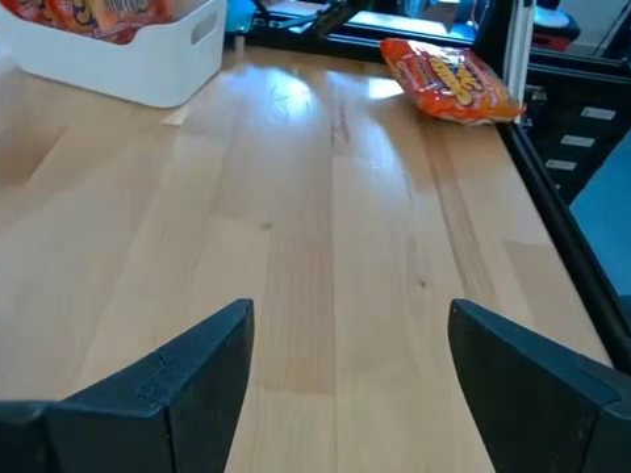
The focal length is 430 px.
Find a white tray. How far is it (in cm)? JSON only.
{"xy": [150, 71], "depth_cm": 38.4}
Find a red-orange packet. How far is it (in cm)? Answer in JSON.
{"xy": [454, 87], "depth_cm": 43.2}
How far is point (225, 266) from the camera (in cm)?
29.0
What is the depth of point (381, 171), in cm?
38.6
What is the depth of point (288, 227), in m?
0.322
